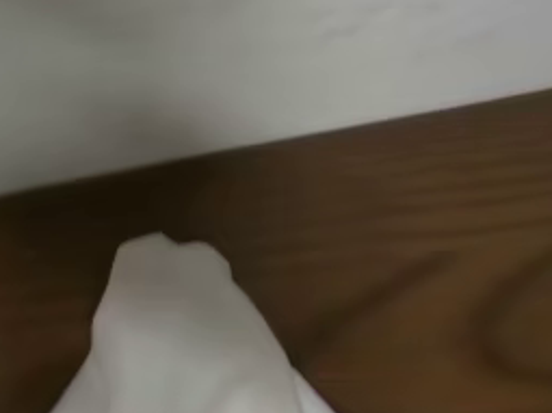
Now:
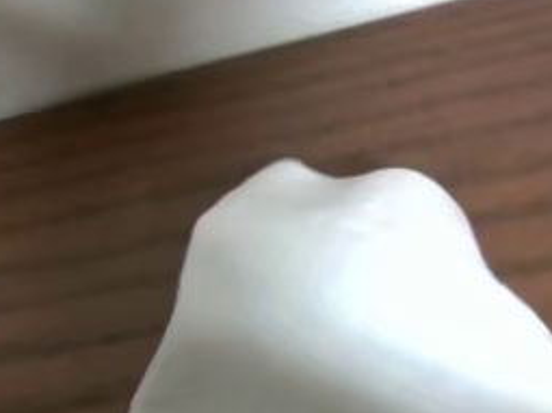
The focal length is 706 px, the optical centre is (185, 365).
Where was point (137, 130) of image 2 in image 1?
[93, 202]
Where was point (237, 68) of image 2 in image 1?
[140, 175]
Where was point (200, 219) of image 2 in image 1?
[118, 246]
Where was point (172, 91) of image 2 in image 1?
[110, 184]
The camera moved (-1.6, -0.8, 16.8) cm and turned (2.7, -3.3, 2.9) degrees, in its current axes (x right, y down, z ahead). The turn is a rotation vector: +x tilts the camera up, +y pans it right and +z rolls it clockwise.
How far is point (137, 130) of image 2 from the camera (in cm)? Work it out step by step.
Match in image 1: (93, 202)
Lens distortion: small
Without the rotation = (93, 202) rotated by (-2.7, 3.3, -2.9) degrees = (128, 241)
Disparity in y = 241 - 130 = 111 px
Pixels from centre = 241 - 365 = -124 px
Depth = (focal length × move down - pixels from centre × move ahead) / disparity = (706 × (-0.8) - (-124) × 16.8) / 111 = (-564.8 - (-2083.2)) / 111 = 1518.4 / 111 = 13.7 cm
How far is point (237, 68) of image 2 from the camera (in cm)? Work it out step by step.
Match in image 1: (140, 175)
Lens distortion: small
Without the rotation = (140, 175) rotated by (-2.7, 3.3, -2.9) degrees = (172, 212)
Disparity in y = 212 - 68 = 144 px
Pixels from centre = 212 - 365 = -153 px
Depth = (focal length × move down - pixels from centre × move ahead) / disparity = (706 × (-0.8) - (-153) × 16.8) / 144 = (-564.8 - (-2570.4)) / 144 = 2005.6 / 144 = 13.9 cm
